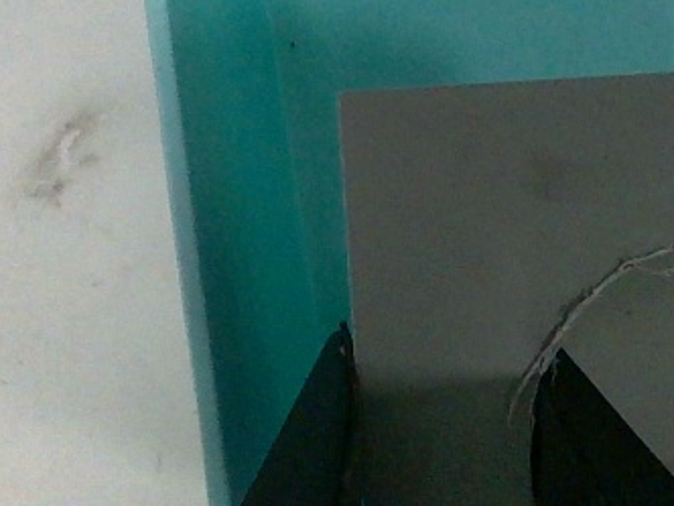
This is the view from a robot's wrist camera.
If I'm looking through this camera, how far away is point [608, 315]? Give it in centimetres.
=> 10.3 cm
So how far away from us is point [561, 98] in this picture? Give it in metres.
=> 0.091 m
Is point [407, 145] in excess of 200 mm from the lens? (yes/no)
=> no
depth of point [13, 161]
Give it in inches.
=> 9.7 in
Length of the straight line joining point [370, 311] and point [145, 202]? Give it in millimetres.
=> 163 mm
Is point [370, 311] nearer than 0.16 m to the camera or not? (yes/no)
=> yes
